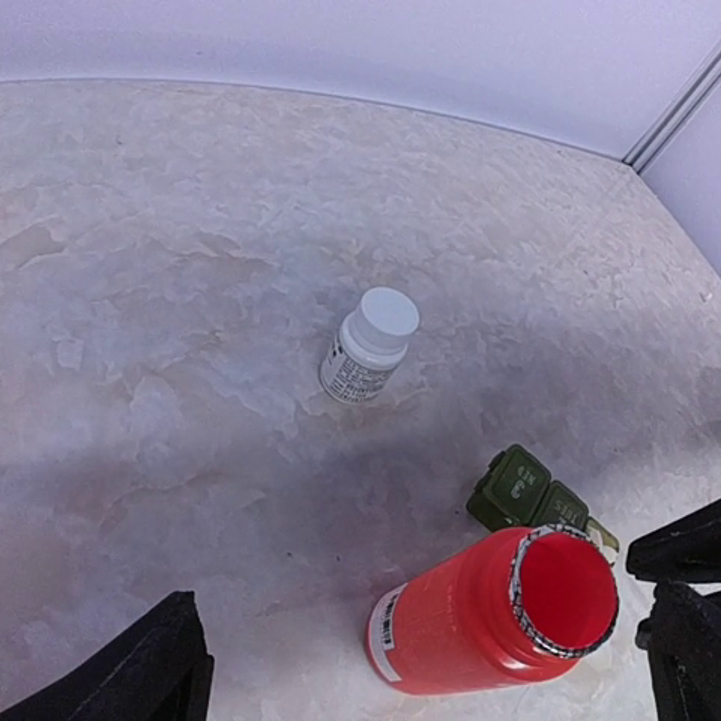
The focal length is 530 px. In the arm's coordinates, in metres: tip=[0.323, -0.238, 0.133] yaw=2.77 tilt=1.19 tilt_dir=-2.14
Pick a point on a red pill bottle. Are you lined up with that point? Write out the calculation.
Red pill bottle: at (506, 615)
Spot straight below the gripper: (286, 673)
Offset right in the image ≈ 0.039 m
Offset up in the image ≈ 0.010 m
Image right, in the arm's axes = (cos(yaw), sin(yaw)) = (cos(2.77), sin(2.77)) = (-0.932, 0.363)
Image up, in the arm's axes = (-sin(yaw), cos(yaw)) = (-0.363, -0.932)
Move = offset right × image right + offset up × image up = 0.039 × (-0.932, 0.363) + 0.010 × (-0.363, -0.932) = (-0.040, 0.005) m
Goal = tip + move = (0.323, -0.238) + (-0.040, 0.005) = (0.283, -0.233) m
Distance to move = √((-0.040)² + 0.005²) = 0.040 m
Lined up (within 0.02 m)? 0.040 ≥ 0.02, so no
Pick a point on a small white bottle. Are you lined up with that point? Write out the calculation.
Small white bottle: at (370, 344)
Spot straight below the gripper: (286, 673)
Offset right in the image ≈ 0.012 m
Offset up in the image ≈ 0.138 m
Image right, in the arm's axes = (cos(yaw), sin(yaw)) = (cos(2.77), sin(2.77)) = (-0.932, 0.363)
Image up, in the arm's axes = (-sin(yaw), cos(yaw)) = (-0.363, -0.932)
Move = offset right × image right + offset up × image up = 0.012 × (-0.932, 0.363) + 0.138 × (-0.363, -0.932) = (-0.061, -0.124) m
Goal = tip + move = (0.323, -0.238) + (-0.061, -0.124) = (0.262, -0.362) m
Distance to move = √((-0.061)² + (-0.124)²) = 0.138 m
Lined up (within 0.02 m)? 0.138 ≥ 0.02, so no
